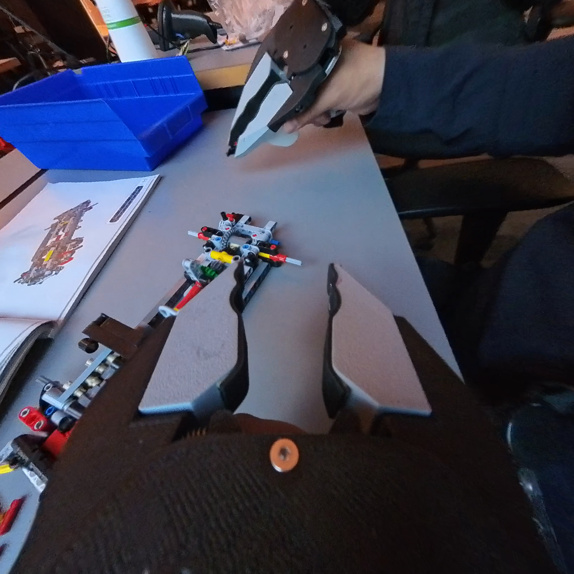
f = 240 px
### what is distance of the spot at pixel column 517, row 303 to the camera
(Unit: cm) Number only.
18.7

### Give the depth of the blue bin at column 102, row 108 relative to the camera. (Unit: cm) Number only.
31.7

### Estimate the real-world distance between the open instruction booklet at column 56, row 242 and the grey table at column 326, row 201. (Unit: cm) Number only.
33.8

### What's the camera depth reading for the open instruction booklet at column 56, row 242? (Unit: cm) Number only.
29.9

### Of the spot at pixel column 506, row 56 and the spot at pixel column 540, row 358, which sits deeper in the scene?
spot at pixel column 506, row 56

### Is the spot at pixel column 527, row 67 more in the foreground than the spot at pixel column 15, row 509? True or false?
false

